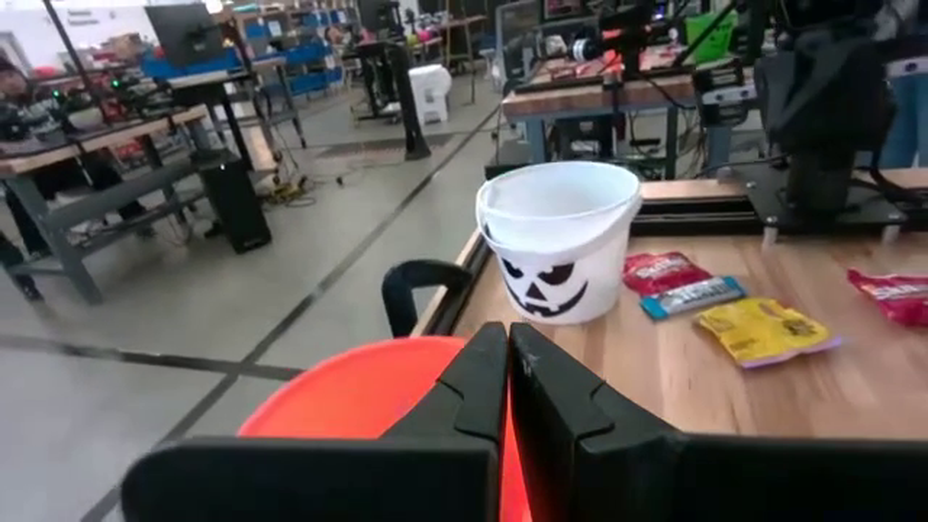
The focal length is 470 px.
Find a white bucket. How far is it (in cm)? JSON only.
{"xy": [582, 218], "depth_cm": 37.4}
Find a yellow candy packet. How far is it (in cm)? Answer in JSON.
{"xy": [764, 334], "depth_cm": 37.3}
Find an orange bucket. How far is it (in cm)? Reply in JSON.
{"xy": [350, 396], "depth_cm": 25.9}
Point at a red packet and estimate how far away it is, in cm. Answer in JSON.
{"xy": [896, 292], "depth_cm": 37.9}
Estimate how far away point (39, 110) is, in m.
2.836
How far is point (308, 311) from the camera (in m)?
2.251
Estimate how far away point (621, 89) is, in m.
1.444
